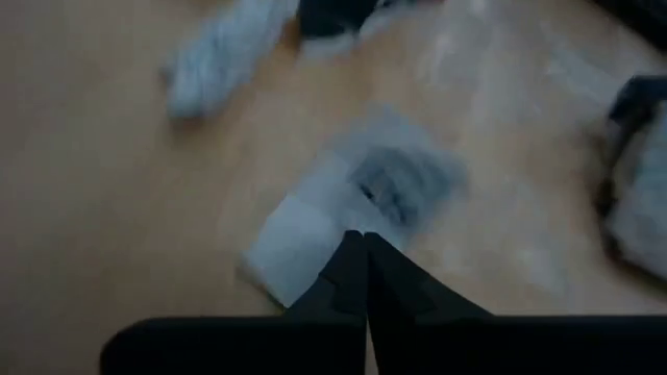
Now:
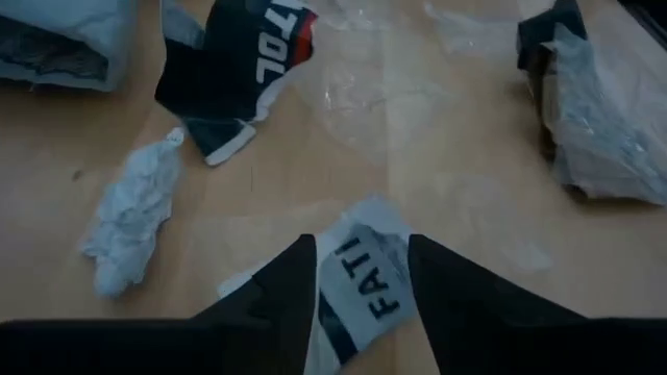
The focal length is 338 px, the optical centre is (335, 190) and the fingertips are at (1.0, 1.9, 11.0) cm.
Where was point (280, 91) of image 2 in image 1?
[394, 19]
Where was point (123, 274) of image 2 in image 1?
[200, 97]
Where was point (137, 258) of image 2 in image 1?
[214, 90]
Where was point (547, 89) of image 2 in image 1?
[633, 146]
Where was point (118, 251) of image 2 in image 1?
[204, 71]
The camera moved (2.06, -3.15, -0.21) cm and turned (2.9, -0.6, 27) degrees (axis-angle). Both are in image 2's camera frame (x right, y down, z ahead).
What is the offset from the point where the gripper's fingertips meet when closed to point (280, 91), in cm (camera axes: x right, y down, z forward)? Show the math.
In image 1: (394, 19)
Lens distortion: small
Without the rotation = (394, 19) rotated by (-2.9, 0.6, -27) degrees = (318, 31)
Parallax in y = 31 - 91 = -60 px
Pixels from centre = 31 - 190 = -159 px
Depth = (focal length × move down - pixels from centre × move ahead) / parallax = (338 × (-3.15) - (-159) × (-0.21)) / (-60) = (-1064.7 - 33.39) / (-60) = -1098.09 / (-60) = 18.3 cm
Right of the camera = (x - centre x) × depth / focal length = (280 - 335) × 18.3 / 338 = -3.0 cm
Down from the camera = (y - centre y) × depth / focal length = (91 - 190) × 18.3 / 338 = -5.4 cm
Offset = (right, down, depth) - fingertips = (-3.0, -5.4, 18.3) - (1.0, 1.9, 11.0) = (-4.0, -7.3, 7.3) cm
Between the fingers? no
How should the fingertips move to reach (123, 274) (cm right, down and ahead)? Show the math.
In image 1: (200, 97)
Lens distortion: small
Without the rotation = (200, 97) rotated by (-2.9, 0.6, -27) degrees = (182, 184)
Parallax in y = 184 - 274 = -90 px
Pixels from centre = 184 - 190 = -6 px
Depth = (focal length × move down - pixels from centre × move ahead) / parallax = (338 × (-3.15) - (-6) × (-0.21)) / (-90) = (-1064.7 - 1.26) / (-90) = -1065.96 / (-90) = 11.8 cm
Right of the camera = (x - centre x) × depth / focal length = (123 - 335) × 11.8 / 338 = -7.4 cm
Down from the camera = (y - centre y) × depth / focal length = (274 - 190) × 11.8 / 338 = 2.9 cm
Offset = (right, down, depth) - fingertips = (-7.4, 2.9, 11.8) - (1.0, 1.9, 11.0) = (-8.4, 1.0, 0.8) cm
Between the fingers? no
